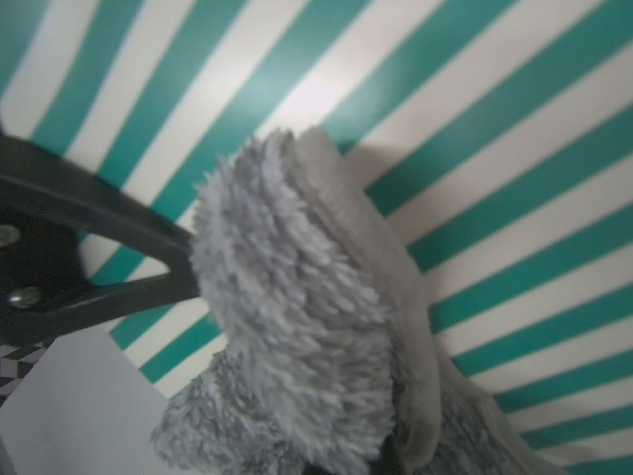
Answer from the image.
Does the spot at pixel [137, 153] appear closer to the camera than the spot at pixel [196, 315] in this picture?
yes
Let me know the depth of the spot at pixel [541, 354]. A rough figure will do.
approximately 9 cm
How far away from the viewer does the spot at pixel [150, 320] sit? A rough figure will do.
approximately 13 cm
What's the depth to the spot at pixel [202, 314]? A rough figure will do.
approximately 12 cm
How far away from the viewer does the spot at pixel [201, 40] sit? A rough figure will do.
approximately 7 cm
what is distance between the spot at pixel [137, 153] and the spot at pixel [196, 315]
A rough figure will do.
approximately 7 cm
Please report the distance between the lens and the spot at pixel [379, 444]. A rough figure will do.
approximately 6 cm
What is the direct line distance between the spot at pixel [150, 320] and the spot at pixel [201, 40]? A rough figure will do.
approximately 11 cm
